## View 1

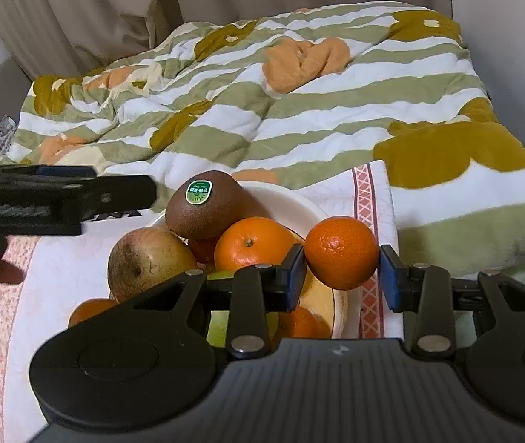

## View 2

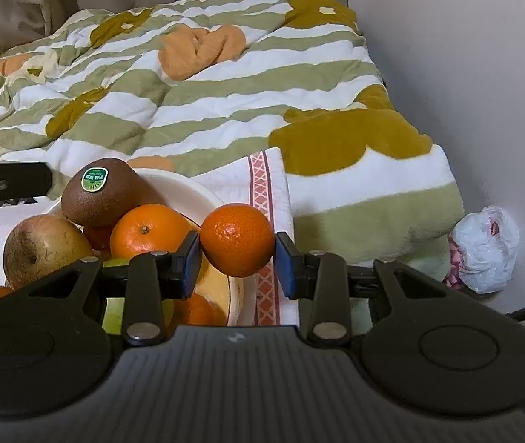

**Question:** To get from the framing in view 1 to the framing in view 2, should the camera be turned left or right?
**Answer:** right

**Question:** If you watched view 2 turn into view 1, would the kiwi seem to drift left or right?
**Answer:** right

